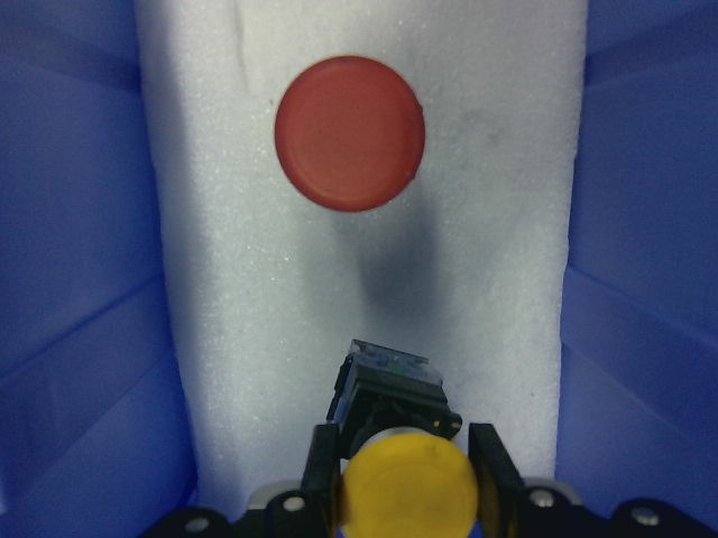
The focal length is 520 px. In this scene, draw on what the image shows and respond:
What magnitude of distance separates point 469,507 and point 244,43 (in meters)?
0.175

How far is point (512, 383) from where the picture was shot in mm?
229

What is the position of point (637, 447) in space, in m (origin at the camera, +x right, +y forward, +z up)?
(0.091, 0.171, -0.058)

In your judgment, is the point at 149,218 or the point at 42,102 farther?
the point at 149,218

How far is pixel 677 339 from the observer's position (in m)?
0.147

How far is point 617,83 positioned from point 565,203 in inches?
1.96

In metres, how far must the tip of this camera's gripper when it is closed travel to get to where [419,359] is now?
0.054

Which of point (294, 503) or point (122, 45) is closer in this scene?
point (294, 503)

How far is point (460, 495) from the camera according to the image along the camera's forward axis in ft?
0.447

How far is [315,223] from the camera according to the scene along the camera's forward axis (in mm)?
210

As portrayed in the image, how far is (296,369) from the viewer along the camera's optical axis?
22.3 cm

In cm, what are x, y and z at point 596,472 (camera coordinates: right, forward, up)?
(9.1, 20.2, -7.8)

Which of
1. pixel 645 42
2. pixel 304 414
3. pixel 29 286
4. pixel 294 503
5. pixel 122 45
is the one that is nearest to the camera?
pixel 294 503

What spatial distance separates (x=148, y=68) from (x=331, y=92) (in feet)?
0.353

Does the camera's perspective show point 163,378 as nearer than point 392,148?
No

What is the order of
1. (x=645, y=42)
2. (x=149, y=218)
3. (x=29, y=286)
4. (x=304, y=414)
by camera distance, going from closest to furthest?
(x=29, y=286) → (x=645, y=42) → (x=149, y=218) → (x=304, y=414)

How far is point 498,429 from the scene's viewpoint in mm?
233

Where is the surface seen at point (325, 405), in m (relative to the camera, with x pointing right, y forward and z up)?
(-0.016, 0.227, -0.058)

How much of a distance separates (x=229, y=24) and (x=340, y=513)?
173 millimetres

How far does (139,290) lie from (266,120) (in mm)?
81

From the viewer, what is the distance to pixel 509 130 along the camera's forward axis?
20.5cm

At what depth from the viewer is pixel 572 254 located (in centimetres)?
21.4

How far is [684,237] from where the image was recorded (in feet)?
0.478

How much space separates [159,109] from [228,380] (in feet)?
0.372

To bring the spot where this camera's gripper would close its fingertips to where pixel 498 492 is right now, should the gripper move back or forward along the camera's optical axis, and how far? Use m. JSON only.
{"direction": "back", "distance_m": 0.039}

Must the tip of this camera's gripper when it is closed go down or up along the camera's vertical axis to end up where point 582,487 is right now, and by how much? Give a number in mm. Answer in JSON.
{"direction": "down", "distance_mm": 32}

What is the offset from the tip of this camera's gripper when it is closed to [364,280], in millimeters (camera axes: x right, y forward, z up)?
(-12, 56, 53)
